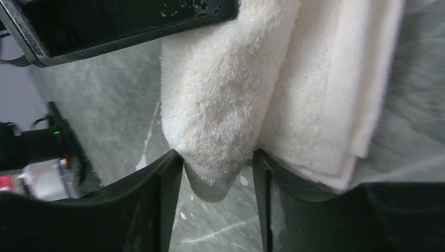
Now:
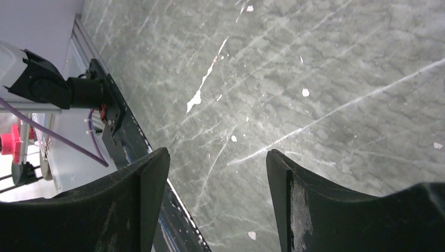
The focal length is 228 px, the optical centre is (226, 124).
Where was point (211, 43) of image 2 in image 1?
[145, 103]
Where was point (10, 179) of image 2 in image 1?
hidden
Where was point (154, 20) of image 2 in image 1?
[93, 68]
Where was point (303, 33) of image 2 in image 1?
hidden
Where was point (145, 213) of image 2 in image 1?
on the gripper
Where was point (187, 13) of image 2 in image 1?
[119, 65]
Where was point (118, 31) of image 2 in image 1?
[65, 75]
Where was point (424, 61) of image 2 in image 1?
[369, 170]
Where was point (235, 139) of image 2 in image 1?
[184, 217]
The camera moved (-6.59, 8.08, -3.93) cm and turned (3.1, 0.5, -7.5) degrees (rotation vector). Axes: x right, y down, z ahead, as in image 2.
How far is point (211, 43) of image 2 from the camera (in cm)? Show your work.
Match in image 1: (145, 103)
Lens distortion: small
With the camera's turn undone = (145, 103) rotated by (-3.1, -0.5, 7.5) degrees = (146, 105)
Disparity in x = 146 − 211 = -65 px
Pixels from centre = 146 − 226 = -80 px
Depth = (focal length × move right − pixels from centre × move ahead) ÷ disparity = (228 × (-6.59) − (-80) × (-3.93)) ÷ (-65) = (-1502.52 − 314.4) ÷ (-65) = -1816.92 ÷ (-65) = 28.0 cm
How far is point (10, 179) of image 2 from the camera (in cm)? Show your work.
Match in image 1: hidden, so can't triangulate
Depth by eye ≈ 214.9 cm
